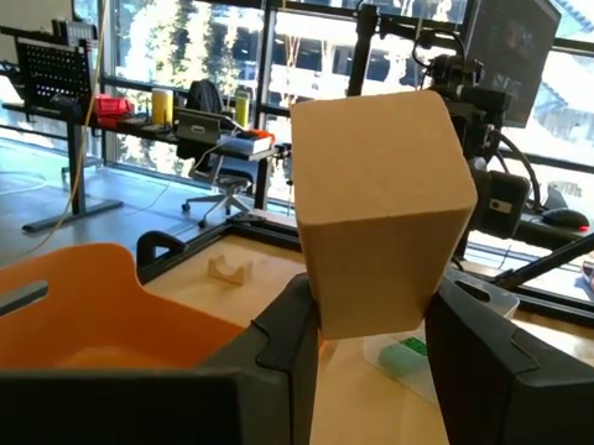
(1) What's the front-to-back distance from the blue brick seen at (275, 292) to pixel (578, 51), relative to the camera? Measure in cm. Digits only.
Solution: not in view
(2) What is the distance between the camera and pixel (333, 383)? Measure in cm. Digits only.
Solution: 44.6
(3) Need to know the nearer one: pixel (177, 347) or pixel (162, 19).
Solution: pixel (177, 347)
(4) Find a tan block and give the pixel.
Solution: (378, 211)
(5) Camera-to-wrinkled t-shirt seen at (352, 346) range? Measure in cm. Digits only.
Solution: no wrinkled t-shirt in view
